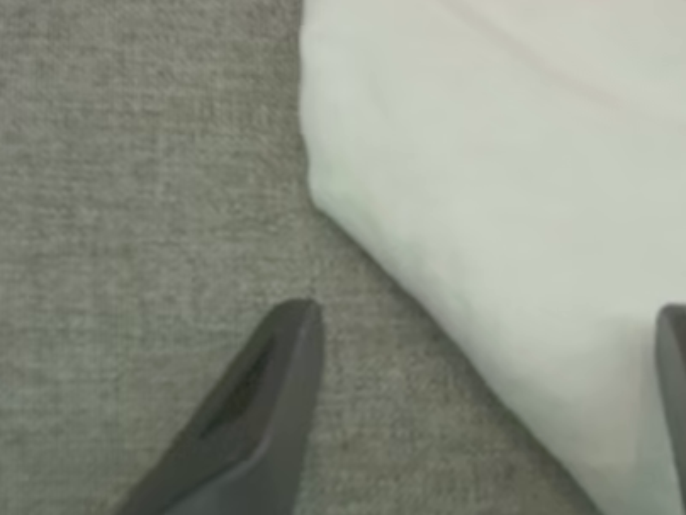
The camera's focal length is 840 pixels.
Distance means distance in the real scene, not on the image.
Can you estimate how far the spot at (620, 175) is from the spot at (627, 350)? -> ~27 millimeters
Looking at this photo, is the spot at (247, 378) or the spot at (610, 342) farther from where the picture was taken? -> The spot at (610, 342) is further away.
I need the actual distance from the spot at (247, 378) to the spot at (197, 250), not the on-screen one. -> They're about 29 millimeters apart.
How much distance separates the camera from the spot at (627, 350)? -> 114 millimeters or so.
